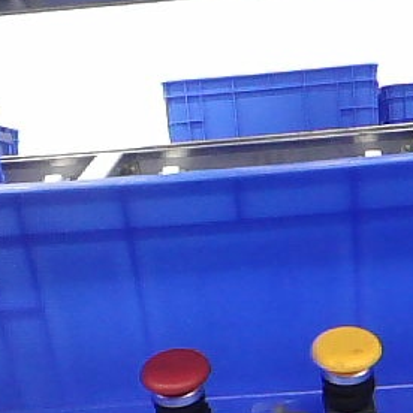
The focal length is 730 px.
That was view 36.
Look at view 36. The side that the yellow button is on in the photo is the right.
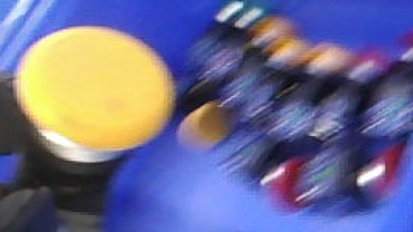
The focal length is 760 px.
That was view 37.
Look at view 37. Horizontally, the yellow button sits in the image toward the left.
